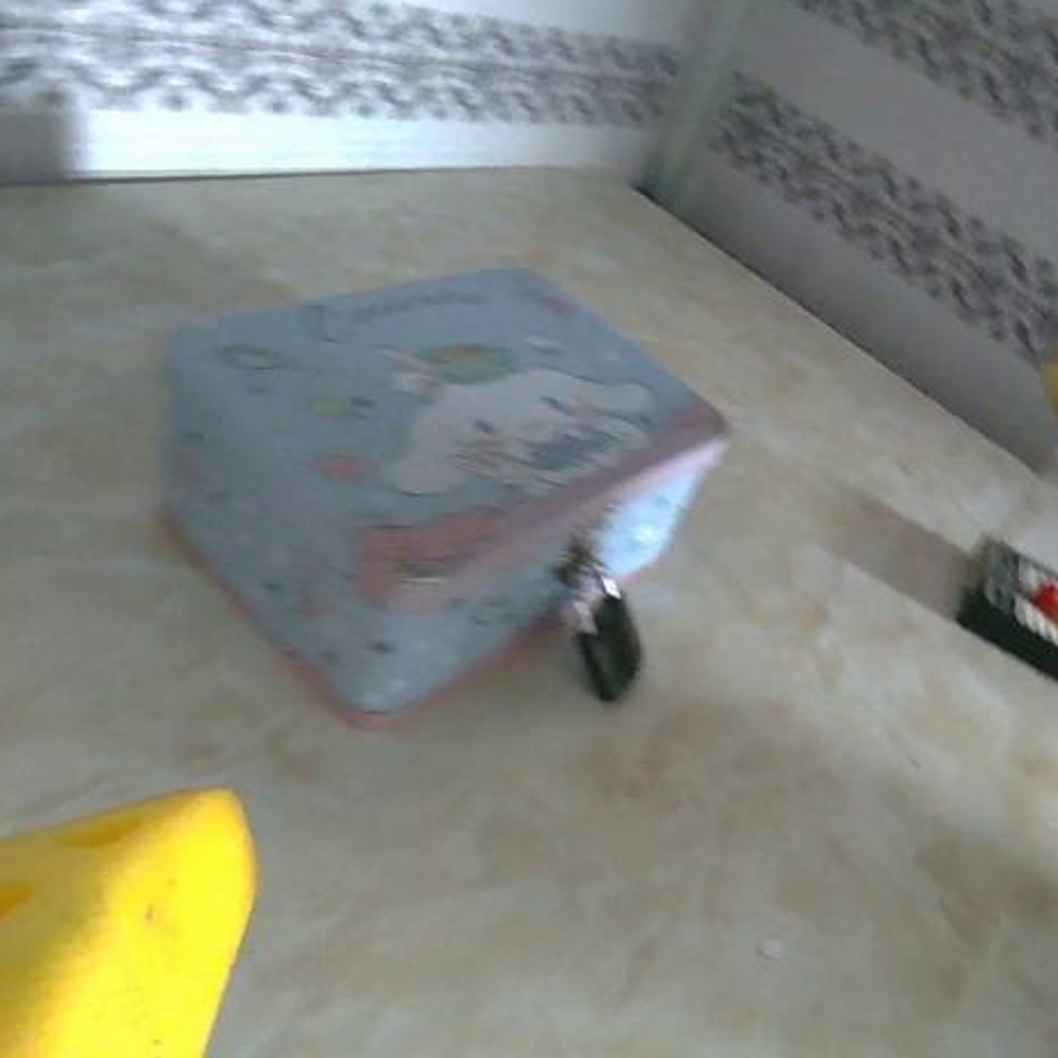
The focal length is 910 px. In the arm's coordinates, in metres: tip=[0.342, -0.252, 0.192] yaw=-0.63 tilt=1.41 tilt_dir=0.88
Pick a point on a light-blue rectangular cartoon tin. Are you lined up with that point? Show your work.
Light-blue rectangular cartoon tin: at (418, 471)
Going straight down, the gripper lands: below the image
Offset right in the image ≈ -0.044 m
Offset up in the image ≈ 0.176 m
Image right, in the arm's axes = (cos(yaw), sin(yaw)) = (cos(-0.63), sin(-0.63)) = (0.808, -0.589)
Image up, in the arm's axes = (-sin(yaw), cos(yaw)) = (0.589, 0.808)
Move = offset right × image right + offset up × image up = -0.044 × (0.808, -0.589) + 0.176 × (0.589, 0.808) = (0.068, 0.168) m
New position = tip + move = (0.342, -0.252) + (0.068, 0.168) = (0.410, -0.084) m
Length of the move = √(0.068² + 0.168²) = 0.181 m
Lined up (within 0.02 m)? 0.181 ≥ 0.02, so no
